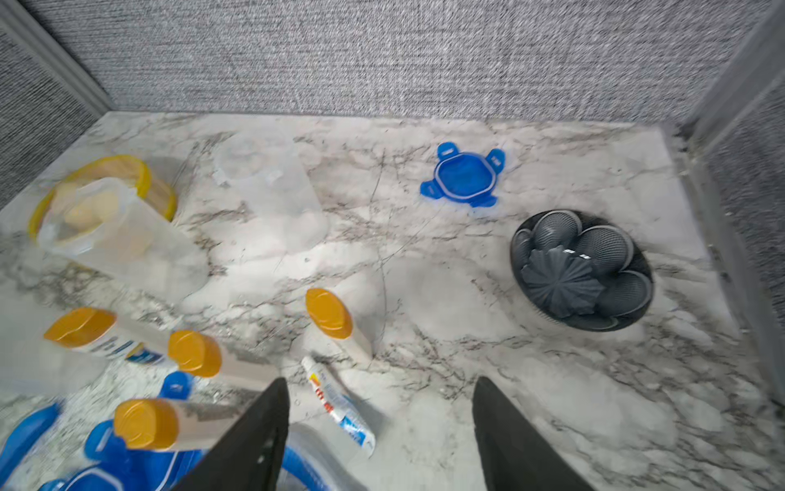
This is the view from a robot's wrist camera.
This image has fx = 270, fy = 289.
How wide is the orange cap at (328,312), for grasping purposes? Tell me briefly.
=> It measures about 2.4 cm.
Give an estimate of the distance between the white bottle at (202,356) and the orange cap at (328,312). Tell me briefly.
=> About 9.5 cm, straight-line.
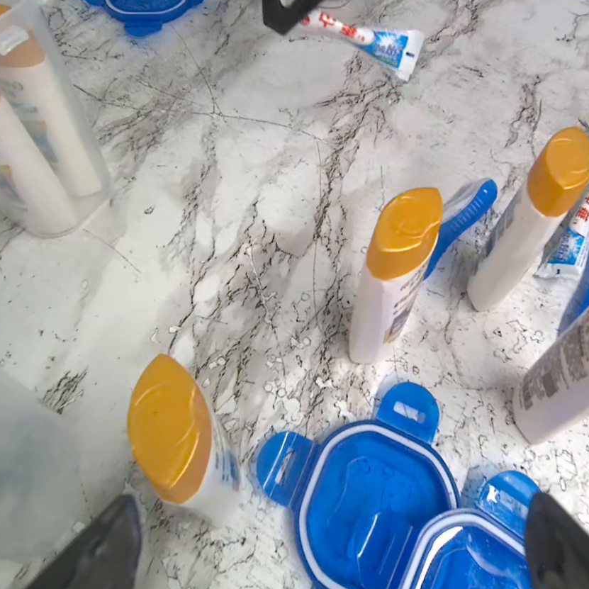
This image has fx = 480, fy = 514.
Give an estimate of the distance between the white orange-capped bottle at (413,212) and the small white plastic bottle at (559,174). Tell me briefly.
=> About 7.3 cm, straight-line.
